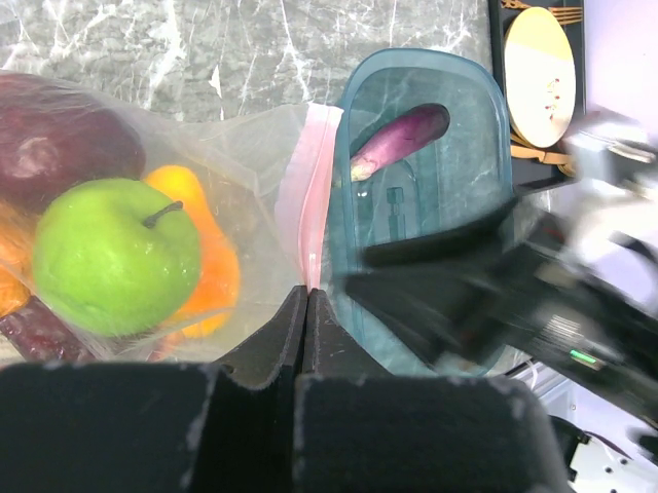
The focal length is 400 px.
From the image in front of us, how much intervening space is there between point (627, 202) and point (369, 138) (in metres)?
0.305

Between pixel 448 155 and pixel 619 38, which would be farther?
pixel 619 38

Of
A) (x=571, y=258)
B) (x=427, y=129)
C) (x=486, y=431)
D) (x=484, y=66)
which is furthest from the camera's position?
(x=484, y=66)

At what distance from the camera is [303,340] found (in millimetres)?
99

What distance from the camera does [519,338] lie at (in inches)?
8.47

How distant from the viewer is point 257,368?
0.250 feet

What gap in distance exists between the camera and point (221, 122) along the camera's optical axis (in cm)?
36.2

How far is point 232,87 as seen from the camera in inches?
14.41

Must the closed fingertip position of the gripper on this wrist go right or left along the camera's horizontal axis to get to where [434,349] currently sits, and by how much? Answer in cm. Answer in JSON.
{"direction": "right", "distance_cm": 6.9}

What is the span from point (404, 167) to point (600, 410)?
645mm

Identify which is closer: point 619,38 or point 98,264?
point 98,264

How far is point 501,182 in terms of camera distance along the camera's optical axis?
59.7 centimetres

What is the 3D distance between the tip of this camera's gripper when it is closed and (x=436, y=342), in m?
0.117

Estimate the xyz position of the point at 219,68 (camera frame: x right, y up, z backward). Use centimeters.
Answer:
(-9.7, 16.2, -35.8)

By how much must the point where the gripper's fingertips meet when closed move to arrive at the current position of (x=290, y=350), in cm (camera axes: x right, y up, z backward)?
(-0.2, -0.4, 6.1)

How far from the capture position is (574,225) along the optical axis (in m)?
0.196

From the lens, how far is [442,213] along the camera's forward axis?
1.752 feet

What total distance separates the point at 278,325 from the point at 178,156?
10.98 inches

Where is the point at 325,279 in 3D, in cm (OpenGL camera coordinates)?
(-0.2, -3.3, -43.9)

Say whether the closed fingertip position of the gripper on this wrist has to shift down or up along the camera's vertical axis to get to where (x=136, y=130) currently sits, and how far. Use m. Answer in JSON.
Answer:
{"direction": "up", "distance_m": 0.112}

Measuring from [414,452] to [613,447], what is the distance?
1.962 ft

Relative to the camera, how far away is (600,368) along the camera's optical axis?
0.214 m

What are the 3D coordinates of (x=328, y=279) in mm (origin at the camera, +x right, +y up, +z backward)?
(1, -33, -440)

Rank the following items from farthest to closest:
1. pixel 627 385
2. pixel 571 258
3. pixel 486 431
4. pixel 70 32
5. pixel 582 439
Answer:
1. pixel 582 439
2. pixel 70 32
3. pixel 627 385
4. pixel 571 258
5. pixel 486 431

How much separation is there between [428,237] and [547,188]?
501mm

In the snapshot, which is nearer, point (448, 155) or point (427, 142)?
point (427, 142)

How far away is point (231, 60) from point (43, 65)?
14.6cm
